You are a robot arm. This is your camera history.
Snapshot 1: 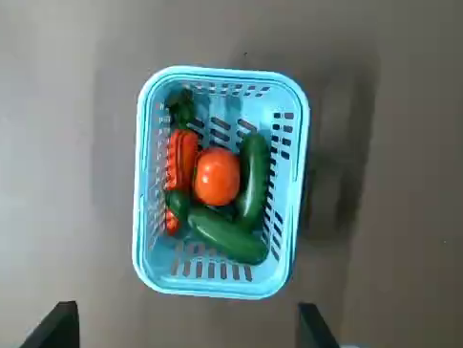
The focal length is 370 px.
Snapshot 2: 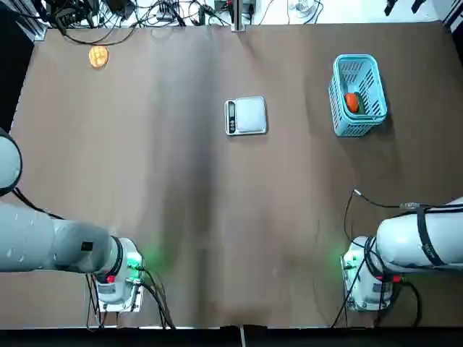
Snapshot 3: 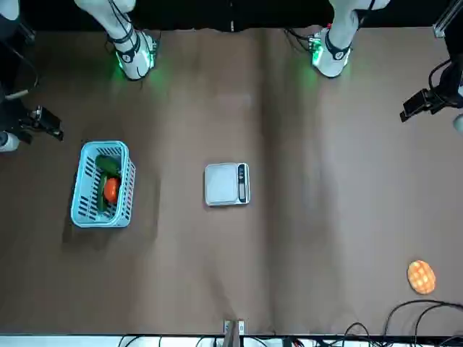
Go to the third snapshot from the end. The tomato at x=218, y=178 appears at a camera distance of 20.2in.
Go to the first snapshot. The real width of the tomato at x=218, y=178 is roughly 2.5in.
